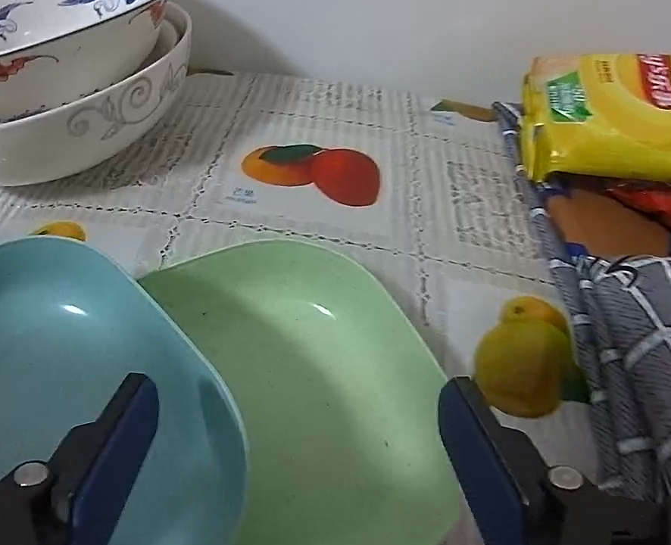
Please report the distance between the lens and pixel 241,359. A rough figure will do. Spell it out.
Eighteen centimetres

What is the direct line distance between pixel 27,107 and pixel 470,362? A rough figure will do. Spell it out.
Twenty-six centimetres

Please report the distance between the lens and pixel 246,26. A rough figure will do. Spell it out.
Thirty-three centimetres

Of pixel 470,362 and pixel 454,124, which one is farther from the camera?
Pixel 454,124

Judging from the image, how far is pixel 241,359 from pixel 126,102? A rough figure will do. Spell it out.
Fourteen centimetres

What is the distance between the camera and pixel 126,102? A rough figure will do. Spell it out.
Twenty-one centimetres

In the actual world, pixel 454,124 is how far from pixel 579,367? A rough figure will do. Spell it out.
Twenty centimetres

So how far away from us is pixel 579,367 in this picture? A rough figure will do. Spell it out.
Twenty-one centimetres

